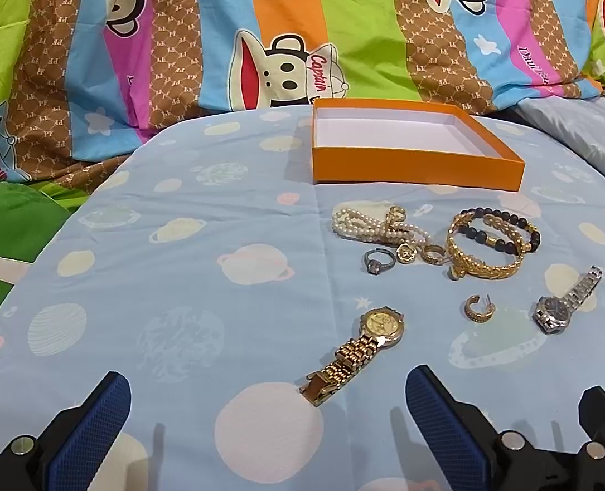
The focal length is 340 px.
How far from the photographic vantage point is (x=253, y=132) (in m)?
0.42

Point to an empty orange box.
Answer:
(416, 150)

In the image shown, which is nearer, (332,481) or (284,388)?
(332,481)

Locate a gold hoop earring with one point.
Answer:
(478, 308)

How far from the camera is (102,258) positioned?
9.08 inches

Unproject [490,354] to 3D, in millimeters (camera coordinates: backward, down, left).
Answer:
(-153, 54, -100)

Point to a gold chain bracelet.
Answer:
(478, 266)

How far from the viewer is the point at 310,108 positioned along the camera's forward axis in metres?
0.50

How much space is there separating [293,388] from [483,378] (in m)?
0.09

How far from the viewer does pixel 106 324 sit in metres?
0.18

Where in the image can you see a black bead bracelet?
(506, 233)

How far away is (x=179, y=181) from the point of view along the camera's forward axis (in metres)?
0.32

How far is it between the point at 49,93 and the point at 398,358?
655 mm

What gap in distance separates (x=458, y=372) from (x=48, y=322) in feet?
0.81

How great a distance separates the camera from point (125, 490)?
0.337 ft

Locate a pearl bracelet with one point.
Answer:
[363, 225]

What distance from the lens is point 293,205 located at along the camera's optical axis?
275 millimetres

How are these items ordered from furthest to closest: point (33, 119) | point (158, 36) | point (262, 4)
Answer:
point (158, 36) → point (262, 4) → point (33, 119)

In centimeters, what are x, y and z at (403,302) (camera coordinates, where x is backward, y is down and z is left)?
(-18.6, 3.1, -5.7)

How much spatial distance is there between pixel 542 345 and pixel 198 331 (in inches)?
7.61

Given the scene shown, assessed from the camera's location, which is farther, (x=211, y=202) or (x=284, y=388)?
(x=211, y=202)

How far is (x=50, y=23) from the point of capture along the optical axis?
371 mm

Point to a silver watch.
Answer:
[564,300]
